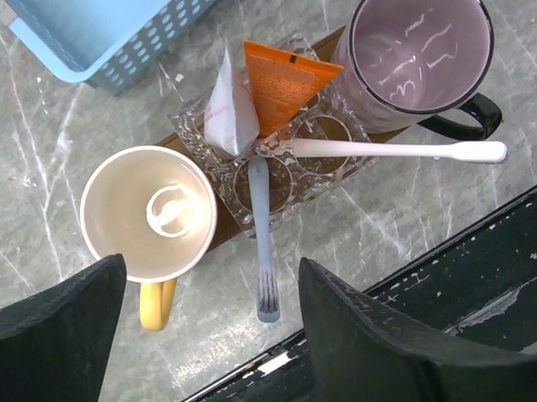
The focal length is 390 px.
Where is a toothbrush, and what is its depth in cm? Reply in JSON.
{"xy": [481, 151], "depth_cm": 18.5}
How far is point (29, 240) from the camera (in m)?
0.361
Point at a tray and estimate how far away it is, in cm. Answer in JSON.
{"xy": [95, 40], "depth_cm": 34.9}
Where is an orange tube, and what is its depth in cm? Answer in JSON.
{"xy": [288, 76], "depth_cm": 19.4}
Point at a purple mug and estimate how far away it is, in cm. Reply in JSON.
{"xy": [413, 52], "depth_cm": 30.7}
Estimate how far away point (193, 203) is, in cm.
32.3
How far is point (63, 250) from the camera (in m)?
0.362
